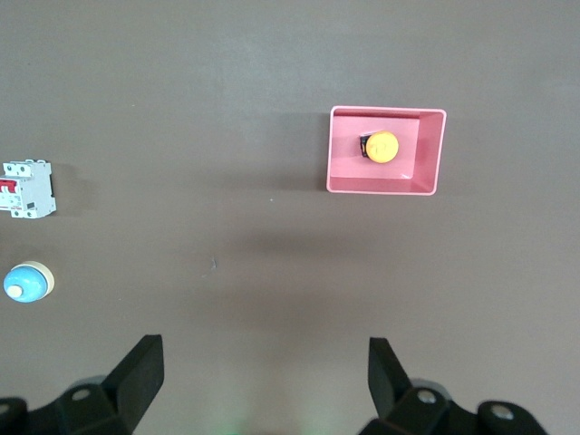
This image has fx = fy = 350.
From the image, the width of the yellow button is estimated at 4.0 centimeters.
Seen from the camera, the yellow button lies at a depth of 42.8 centimeters.
